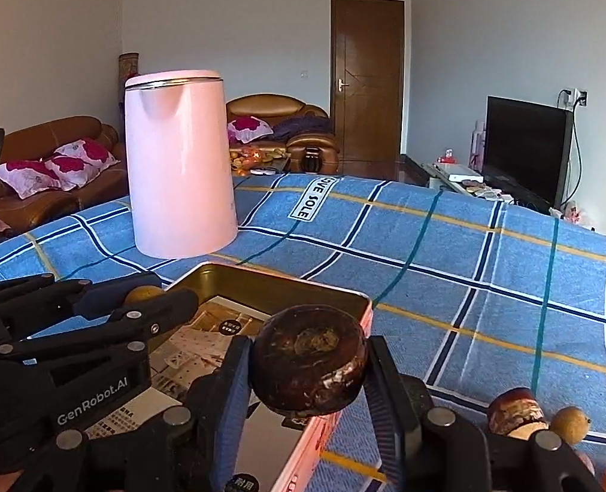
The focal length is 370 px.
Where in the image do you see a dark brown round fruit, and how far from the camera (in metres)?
[308, 366], 0.102 metres

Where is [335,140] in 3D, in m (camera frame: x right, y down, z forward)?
(0.306, -1.008, 3.428)

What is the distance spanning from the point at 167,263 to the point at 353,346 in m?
0.346

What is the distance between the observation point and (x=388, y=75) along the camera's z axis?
13.243 feet

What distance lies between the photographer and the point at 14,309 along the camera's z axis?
136 mm

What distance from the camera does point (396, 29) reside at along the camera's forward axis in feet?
12.398

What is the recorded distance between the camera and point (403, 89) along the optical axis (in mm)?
4099

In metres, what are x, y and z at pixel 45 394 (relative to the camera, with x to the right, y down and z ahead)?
(-0.080, 0.046, 0.087)

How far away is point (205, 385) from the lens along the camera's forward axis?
3.48 inches

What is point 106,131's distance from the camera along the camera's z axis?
3.188 m

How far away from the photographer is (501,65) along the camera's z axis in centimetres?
191.8

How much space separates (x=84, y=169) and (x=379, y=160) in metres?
3.382

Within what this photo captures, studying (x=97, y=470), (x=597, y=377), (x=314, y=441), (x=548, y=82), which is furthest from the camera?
(x=548, y=82)

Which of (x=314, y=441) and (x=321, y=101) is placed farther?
(x=321, y=101)

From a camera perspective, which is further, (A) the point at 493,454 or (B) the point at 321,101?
(B) the point at 321,101

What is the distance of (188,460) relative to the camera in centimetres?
6.5

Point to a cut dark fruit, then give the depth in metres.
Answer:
(514, 410), 0.173 metres

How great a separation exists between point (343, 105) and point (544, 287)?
424.1 centimetres

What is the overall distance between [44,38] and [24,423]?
3946mm

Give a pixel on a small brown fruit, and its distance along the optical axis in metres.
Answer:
[570,422], 0.164 metres
